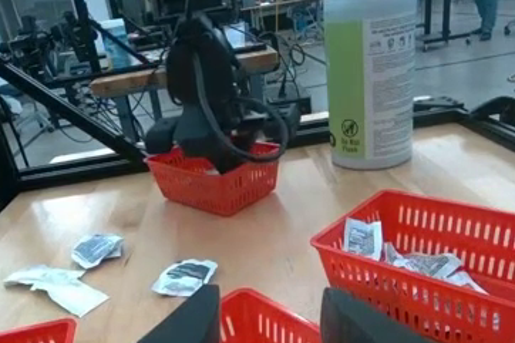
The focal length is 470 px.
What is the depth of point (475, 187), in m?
0.510
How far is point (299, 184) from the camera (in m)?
0.600
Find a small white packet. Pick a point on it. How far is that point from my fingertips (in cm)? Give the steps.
Where the fingertips would meet: pixel (274, 320), depth: about 10.9 cm
Small white packet: pixel (188, 275), depth: about 44.0 cm
Forward = object depth - fingertip depth = 44.0 - 10.9 = 33.1 cm
Right of the fingertips: about -4.9 cm
Down from the fingertips: about 1.4 cm
Straight-line distance = sqrt(forward^2 + right^2 + down^2) = sqrt(33.1^2 + (-4.9)^2 + 1.4^2) = 33.5 cm
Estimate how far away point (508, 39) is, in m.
3.814
